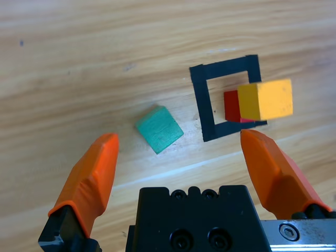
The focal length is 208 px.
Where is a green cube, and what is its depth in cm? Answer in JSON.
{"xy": [160, 129], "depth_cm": 23.2}
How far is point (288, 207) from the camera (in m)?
0.096
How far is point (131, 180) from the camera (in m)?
0.274
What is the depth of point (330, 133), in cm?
32.8
